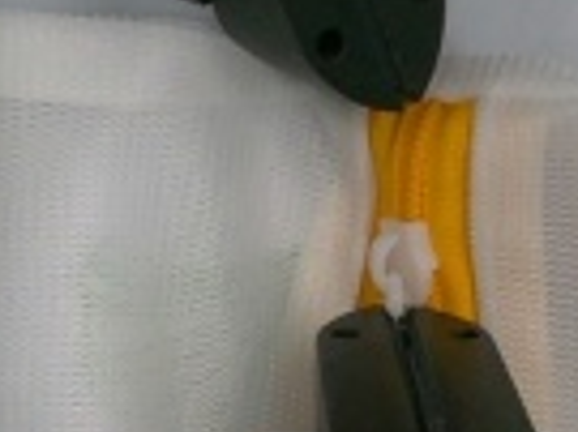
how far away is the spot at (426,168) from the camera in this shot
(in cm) 11.6
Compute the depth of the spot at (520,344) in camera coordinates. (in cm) 11.5
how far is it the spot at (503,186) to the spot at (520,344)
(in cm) 2.0
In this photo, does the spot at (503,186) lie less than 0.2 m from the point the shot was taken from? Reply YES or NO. YES
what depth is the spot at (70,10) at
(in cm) 12.1
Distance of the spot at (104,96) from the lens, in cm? 11.7
